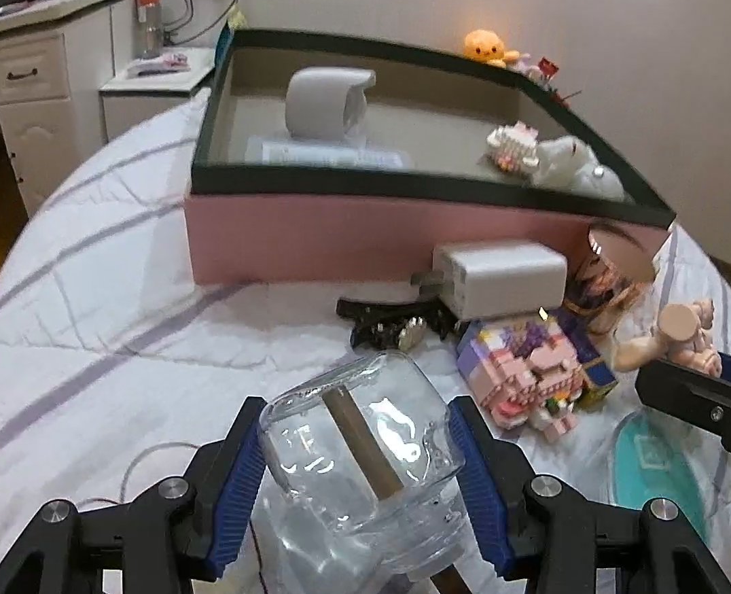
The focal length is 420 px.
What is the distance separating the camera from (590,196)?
0.185m

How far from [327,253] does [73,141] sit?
1.104 m

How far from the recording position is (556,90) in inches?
48.71

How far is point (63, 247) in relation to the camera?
16.4cm

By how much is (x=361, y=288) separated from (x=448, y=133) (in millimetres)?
198

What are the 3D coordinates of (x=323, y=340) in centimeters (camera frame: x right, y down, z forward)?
(-1.7, 1.7, 16.4)

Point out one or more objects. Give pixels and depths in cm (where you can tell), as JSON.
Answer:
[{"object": "black watch", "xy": [399, 325], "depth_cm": 16.8}, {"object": "pink block toy", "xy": [528, 376], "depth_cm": 15.0}, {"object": "clear glass bottle", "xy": [365, 450]}, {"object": "white charger", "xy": [501, 277], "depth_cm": 15.8}, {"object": "open pink box", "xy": [365, 247], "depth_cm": 17.7}, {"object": "white plush toy", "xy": [569, 165], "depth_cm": 24.5}]

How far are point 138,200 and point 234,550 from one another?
19.0cm

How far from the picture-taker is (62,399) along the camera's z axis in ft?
0.389

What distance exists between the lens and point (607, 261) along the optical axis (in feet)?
0.564

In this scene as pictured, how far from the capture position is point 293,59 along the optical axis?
305mm

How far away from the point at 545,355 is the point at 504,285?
3.3 cm

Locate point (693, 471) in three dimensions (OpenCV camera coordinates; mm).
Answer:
(167, 88, 149)

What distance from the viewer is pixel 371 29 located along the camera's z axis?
3.778 feet

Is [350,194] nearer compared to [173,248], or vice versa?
[350,194]

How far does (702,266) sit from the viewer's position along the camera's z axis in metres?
0.294

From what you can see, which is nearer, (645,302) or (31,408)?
(31,408)

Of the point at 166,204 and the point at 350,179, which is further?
the point at 166,204
